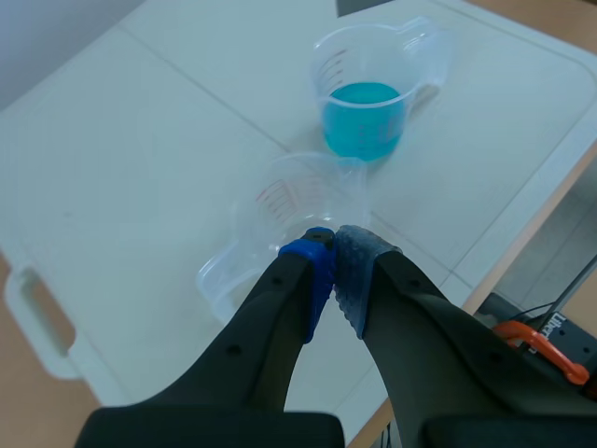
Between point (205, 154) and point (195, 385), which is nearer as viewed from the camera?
point (195, 385)

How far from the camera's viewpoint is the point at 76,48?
596mm

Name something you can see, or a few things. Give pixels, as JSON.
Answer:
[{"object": "empty beaker", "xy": [298, 200]}]

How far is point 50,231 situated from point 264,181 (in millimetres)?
232

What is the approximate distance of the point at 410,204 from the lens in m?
0.33

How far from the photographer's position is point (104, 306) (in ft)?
1.11

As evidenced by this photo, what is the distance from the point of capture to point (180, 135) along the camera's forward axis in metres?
0.40

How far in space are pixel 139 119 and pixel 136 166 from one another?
6.6 centimetres

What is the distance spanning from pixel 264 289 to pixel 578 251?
4.604 ft

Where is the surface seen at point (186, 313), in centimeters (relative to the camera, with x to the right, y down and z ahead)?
(-10.2, 7.2, 32.3)

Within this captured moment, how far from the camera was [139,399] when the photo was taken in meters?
0.30

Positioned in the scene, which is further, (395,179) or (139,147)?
(139,147)

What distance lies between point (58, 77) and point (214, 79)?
221mm

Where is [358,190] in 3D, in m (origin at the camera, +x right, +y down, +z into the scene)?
(0.053, -0.038, 0.342)

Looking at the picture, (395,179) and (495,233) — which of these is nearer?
(495,233)

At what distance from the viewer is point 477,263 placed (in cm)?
29.9

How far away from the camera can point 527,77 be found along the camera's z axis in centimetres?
36.2

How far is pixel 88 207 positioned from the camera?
1.263 ft
